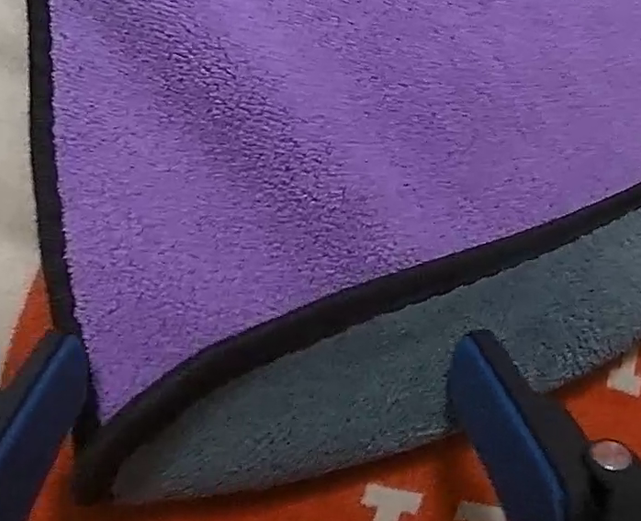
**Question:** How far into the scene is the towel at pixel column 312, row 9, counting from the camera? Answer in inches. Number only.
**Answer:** 6.0

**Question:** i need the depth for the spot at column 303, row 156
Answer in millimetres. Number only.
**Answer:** 143

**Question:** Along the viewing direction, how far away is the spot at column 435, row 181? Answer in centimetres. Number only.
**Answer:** 15.1

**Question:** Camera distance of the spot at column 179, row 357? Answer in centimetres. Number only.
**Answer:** 12.7

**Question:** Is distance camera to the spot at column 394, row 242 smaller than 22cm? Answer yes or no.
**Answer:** Yes

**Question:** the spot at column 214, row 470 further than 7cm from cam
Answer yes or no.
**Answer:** Yes

